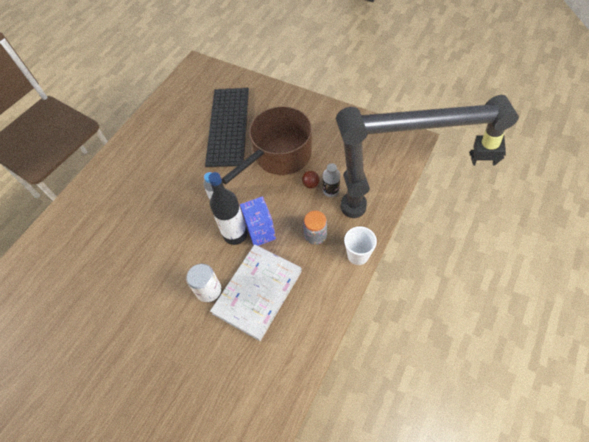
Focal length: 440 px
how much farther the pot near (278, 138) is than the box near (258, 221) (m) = 0.30
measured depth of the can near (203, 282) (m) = 1.16
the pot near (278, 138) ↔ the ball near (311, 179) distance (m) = 0.24
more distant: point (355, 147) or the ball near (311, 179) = ball near (311, 179)
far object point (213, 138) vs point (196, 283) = point (213, 138)
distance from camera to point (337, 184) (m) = 1.35
